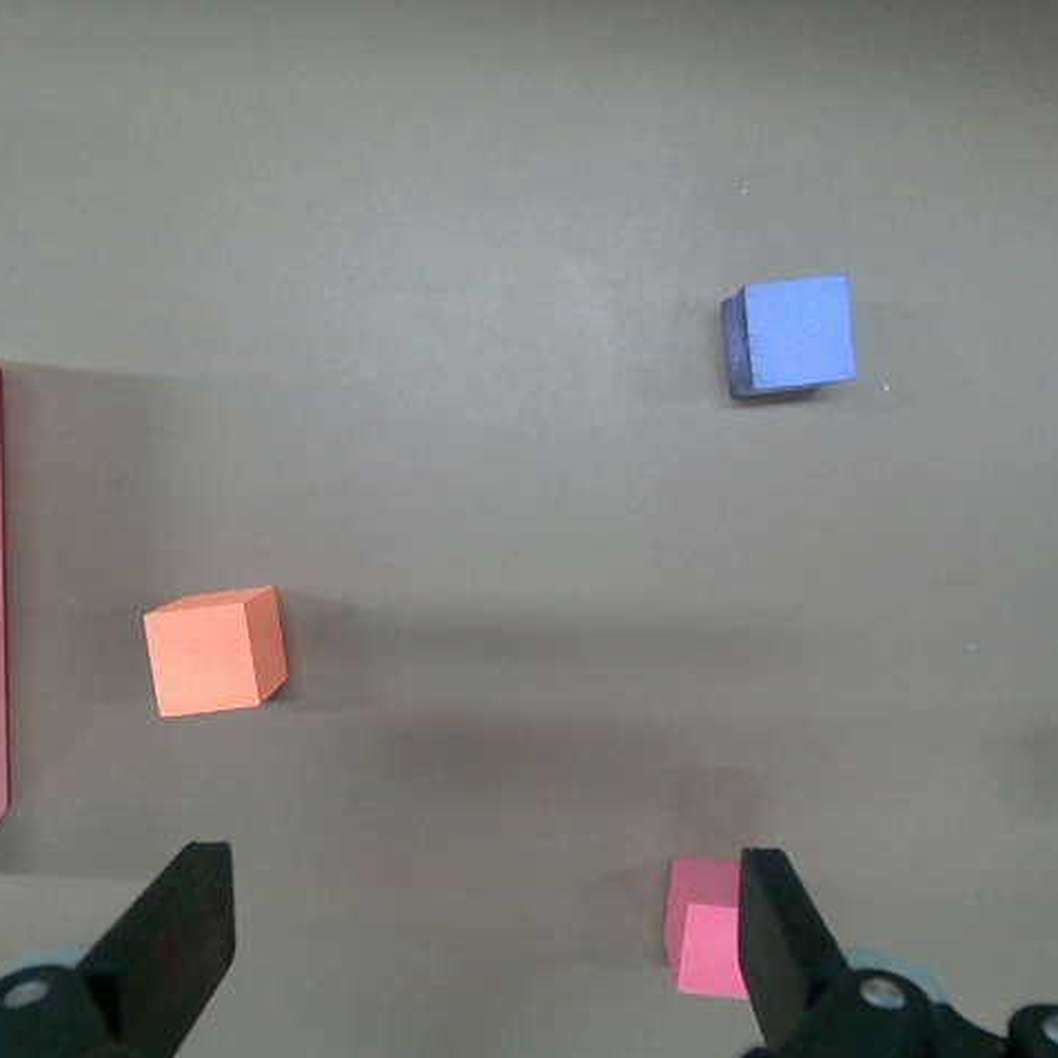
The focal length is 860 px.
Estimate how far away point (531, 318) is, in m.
0.53
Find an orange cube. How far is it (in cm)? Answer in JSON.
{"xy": [214, 644], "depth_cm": 49.3}
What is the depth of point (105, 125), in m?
0.52
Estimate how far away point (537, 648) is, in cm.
55.7
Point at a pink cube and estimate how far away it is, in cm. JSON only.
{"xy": [702, 919], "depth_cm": 51.6}
